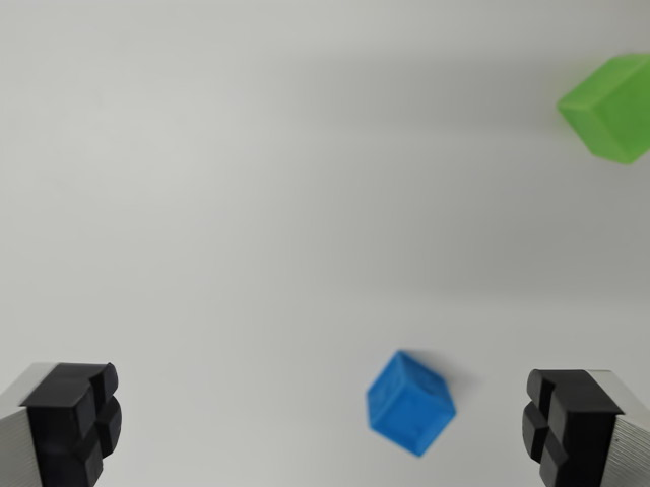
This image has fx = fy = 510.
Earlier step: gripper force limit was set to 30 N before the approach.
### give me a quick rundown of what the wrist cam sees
A plain pale grey-white surface with a blue cube near the bottom, right of centre, and a green cube partly cut off at the right edge. Two black gripper fingers show in the lower corners, spread apart with nothing held between them. Soft shadows fall across the surface.

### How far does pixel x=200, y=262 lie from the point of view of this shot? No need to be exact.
45 cm.

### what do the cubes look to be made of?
Plastic, by the look of it

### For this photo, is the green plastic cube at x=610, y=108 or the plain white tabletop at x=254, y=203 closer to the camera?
The green plastic cube.

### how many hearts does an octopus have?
An octopus has three hearts.

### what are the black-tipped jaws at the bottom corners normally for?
Gripping and picking up objects

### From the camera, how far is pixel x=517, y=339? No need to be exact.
47 cm.

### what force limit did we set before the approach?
30 N

